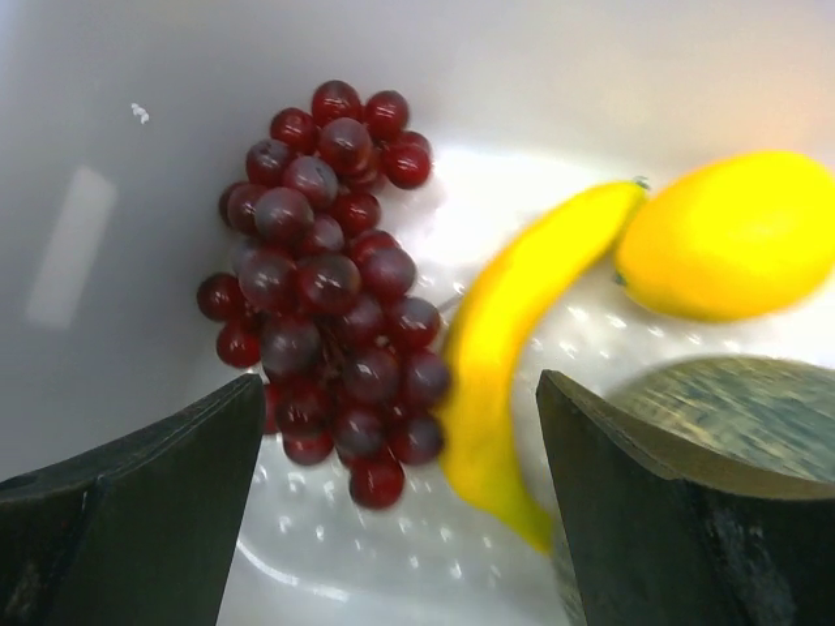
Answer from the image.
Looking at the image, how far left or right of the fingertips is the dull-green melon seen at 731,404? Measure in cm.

Right by 9 cm

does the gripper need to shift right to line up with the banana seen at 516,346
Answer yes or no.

Yes

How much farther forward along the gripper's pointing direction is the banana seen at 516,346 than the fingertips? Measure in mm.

Around 39 mm

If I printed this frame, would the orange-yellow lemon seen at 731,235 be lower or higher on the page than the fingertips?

Higher

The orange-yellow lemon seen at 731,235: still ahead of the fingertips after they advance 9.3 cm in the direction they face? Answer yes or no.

No

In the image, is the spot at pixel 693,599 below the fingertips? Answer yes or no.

Yes

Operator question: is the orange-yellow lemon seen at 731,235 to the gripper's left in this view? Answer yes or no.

No

